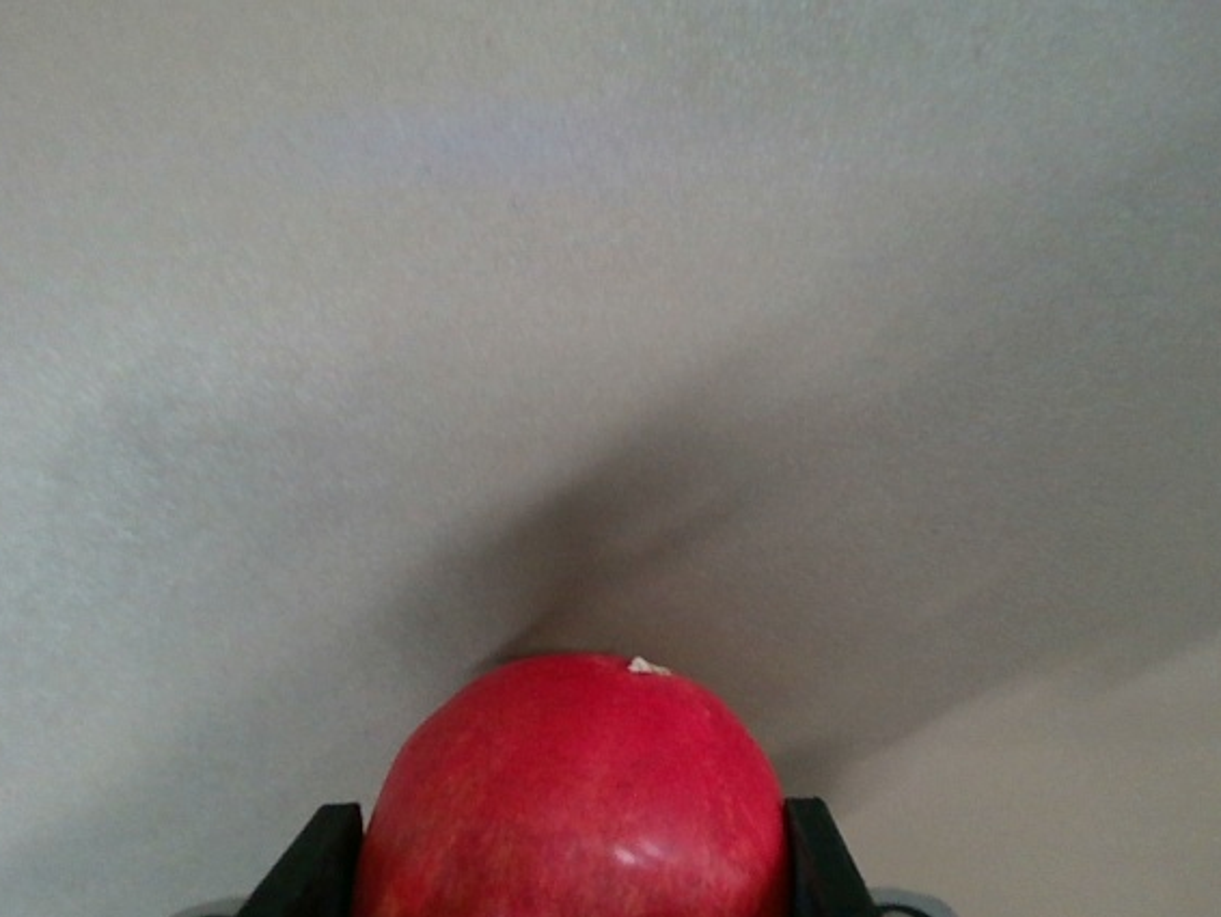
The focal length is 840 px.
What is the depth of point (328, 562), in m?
0.160
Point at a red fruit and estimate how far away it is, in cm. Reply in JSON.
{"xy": [572, 861], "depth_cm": 11.6}
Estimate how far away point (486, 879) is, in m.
0.115
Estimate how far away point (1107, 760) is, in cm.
18.1
